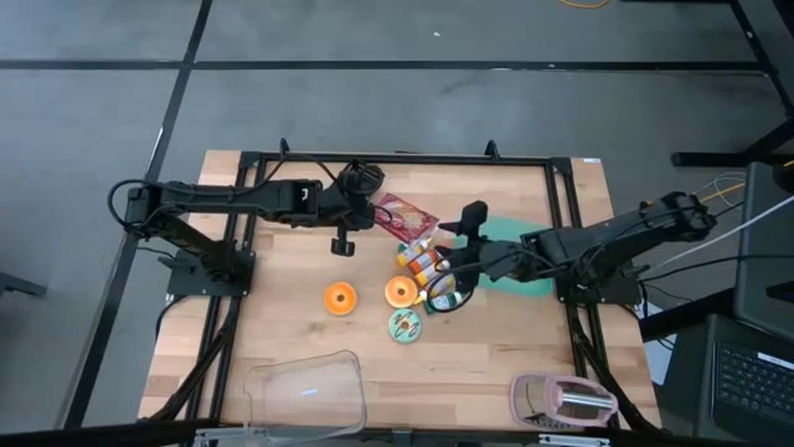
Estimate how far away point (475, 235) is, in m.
0.769
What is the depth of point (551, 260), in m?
0.674
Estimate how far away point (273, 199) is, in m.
0.693
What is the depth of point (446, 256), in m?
0.826
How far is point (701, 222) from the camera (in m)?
0.675
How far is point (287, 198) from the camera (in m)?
0.697
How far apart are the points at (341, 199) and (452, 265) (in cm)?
23.6
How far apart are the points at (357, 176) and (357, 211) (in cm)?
8.1
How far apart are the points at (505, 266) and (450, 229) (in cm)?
17.7
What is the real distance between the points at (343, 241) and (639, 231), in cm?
55.3
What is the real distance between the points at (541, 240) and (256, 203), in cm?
50.2
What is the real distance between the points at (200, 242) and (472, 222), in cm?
56.6
